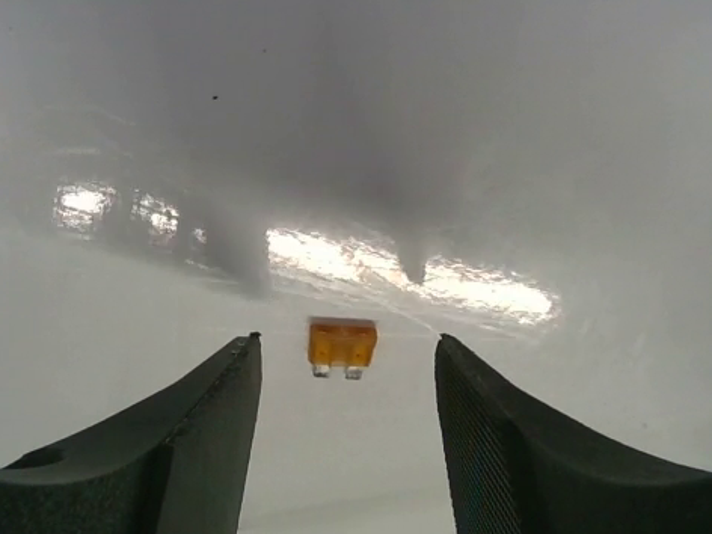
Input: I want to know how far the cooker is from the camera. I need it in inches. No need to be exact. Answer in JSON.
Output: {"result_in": null}
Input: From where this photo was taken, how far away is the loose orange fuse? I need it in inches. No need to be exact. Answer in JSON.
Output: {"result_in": 7}
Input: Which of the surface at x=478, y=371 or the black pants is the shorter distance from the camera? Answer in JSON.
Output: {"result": null}
